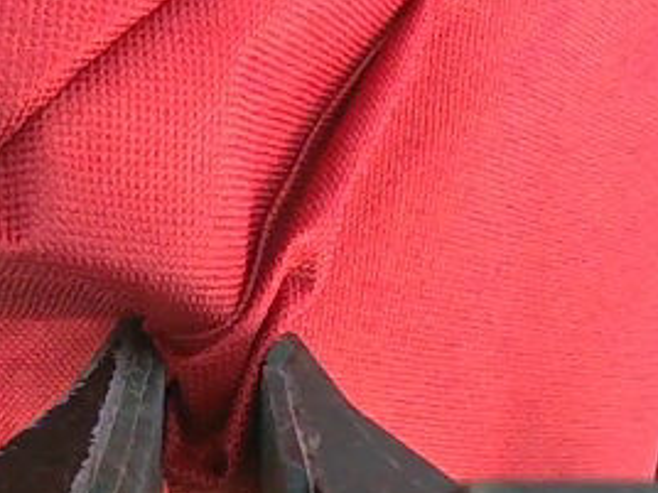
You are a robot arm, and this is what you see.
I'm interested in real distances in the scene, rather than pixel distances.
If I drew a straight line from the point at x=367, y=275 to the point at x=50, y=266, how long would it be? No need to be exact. 0.06m
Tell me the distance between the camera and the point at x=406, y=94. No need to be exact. 0.16m
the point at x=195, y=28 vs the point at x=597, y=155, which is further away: the point at x=597, y=155
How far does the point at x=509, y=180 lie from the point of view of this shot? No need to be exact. 0.19m
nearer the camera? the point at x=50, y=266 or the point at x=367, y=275 the point at x=50, y=266
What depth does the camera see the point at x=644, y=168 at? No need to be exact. 0.23m
